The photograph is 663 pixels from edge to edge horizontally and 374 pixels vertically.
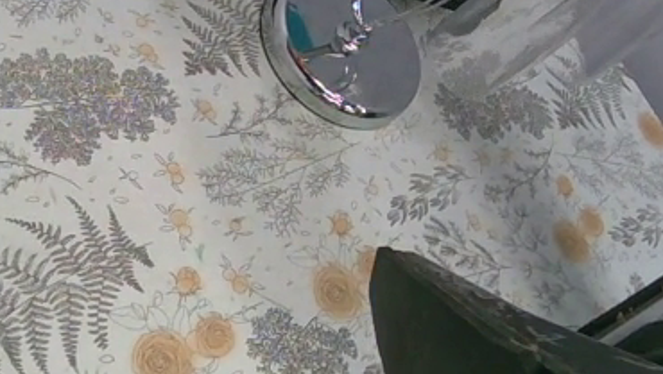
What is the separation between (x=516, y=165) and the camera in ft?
2.398

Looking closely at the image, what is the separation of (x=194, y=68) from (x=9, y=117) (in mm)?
152

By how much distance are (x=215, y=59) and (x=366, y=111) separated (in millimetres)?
128

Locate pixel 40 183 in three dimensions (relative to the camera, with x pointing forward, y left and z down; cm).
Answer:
(46.3, 18.4, -0.2)

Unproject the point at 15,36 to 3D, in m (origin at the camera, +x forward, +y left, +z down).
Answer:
(0.493, 0.215, -0.103)

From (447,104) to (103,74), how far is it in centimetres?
32.0

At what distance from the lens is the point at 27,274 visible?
43.6 centimetres

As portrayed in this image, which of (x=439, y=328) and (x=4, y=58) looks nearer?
(x=439, y=328)

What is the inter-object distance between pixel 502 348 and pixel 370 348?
469mm

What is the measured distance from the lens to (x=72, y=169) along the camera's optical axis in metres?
0.480

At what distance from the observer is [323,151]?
23.98 inches

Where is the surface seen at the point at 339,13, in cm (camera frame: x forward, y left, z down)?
(65.4, -0.4, -14.5)

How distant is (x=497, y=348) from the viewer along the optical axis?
0.100 m

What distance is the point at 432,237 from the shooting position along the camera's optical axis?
636 mm

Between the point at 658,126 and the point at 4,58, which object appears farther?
the point at 658,126

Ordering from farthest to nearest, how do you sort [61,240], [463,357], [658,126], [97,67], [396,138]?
1. [658,126]
2. [396,138]
3. [97,67]
4. [61,240]
5. [463,357]

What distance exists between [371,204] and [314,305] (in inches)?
4.13

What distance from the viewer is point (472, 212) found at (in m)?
0.673

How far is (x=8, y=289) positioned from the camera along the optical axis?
426 mm

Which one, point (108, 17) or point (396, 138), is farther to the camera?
point (396, 138)

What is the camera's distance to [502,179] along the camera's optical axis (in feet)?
2.334

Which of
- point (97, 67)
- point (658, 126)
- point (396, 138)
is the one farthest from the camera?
point (658, 126)

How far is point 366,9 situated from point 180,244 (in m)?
0.280
